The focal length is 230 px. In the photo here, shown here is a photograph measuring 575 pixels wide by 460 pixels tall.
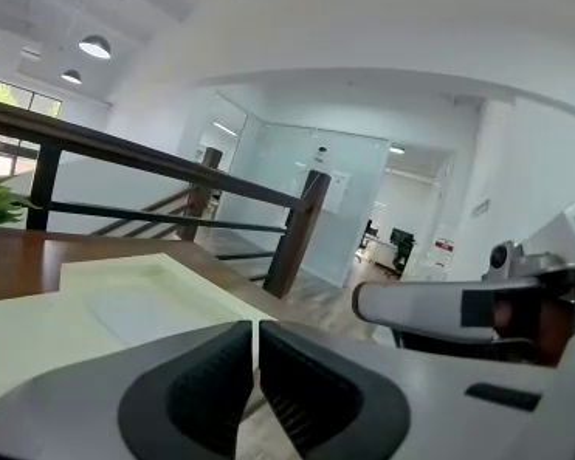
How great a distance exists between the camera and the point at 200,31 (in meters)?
2.637

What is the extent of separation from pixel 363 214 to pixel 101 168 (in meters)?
3.321

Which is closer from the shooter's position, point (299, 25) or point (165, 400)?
point (165, 400)

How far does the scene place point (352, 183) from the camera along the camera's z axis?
3.551 meters

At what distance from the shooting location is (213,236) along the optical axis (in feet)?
11.548

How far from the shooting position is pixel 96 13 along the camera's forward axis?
7.268 feet

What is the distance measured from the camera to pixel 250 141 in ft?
14.018

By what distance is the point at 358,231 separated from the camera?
3484 mm

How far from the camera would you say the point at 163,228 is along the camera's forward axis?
2.319m

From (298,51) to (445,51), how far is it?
1258 mm

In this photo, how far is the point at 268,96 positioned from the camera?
384.8cm

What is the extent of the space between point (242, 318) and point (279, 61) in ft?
7.798

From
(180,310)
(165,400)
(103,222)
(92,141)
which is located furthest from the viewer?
(103,222)

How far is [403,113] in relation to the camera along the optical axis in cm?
306.1

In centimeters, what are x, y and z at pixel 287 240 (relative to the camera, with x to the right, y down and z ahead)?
(0.1, 7.6, 163.0)

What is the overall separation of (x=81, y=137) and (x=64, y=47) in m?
5.867

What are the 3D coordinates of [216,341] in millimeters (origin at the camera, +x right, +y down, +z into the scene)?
(-26, 43, 82)

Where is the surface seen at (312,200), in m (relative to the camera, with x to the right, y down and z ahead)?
(0.187, -0.218, 1.744)

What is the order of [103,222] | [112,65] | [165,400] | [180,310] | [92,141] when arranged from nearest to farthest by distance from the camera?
[165,400]
[180,310]
[92,141]
[103,222]
[112,65]

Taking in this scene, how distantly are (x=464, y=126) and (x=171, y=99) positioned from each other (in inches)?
168.45

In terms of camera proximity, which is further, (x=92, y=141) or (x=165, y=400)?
(x=92, y=141)

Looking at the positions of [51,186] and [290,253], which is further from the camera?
[290,253]

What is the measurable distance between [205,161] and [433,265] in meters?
2.739
